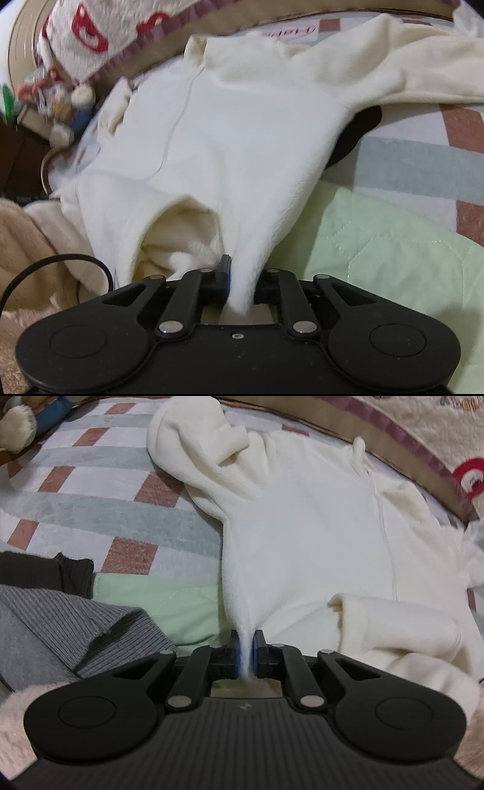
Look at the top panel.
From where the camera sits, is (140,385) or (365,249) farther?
(365,249)

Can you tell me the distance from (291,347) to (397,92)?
0.259 metres

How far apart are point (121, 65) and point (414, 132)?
3.270 feet

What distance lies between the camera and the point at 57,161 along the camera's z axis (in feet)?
2.403

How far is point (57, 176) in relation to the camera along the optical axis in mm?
691

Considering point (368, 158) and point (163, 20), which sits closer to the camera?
point (368, 158)

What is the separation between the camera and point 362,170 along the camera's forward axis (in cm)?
21.2

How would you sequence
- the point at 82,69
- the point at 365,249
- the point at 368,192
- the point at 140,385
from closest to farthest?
the point at 140,385
the point at 365,249
the point at 368,192
the point at 82,69

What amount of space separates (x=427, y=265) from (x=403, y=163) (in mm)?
116

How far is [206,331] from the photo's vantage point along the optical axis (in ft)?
0.177

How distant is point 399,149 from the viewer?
0.668 ft

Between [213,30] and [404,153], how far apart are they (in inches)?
23.86

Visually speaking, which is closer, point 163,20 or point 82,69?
point 163,20

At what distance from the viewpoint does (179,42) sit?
1.947 ft

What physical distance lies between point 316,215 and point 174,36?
2.307 ft

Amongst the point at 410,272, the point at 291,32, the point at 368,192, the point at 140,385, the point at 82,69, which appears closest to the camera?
the point at 140,385

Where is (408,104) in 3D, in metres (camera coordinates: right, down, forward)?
(0.212, -0.121, 0.212)

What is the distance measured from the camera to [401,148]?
20.3 cm

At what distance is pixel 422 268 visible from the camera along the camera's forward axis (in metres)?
0.130

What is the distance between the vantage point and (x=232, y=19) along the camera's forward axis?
0.475 m

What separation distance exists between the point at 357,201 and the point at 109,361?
0.694 ft

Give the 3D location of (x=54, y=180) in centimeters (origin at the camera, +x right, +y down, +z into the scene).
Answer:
(-75.5, -7.7, 67.7)

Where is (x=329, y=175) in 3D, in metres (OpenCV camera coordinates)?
(0.091, -0.023, 0.224)
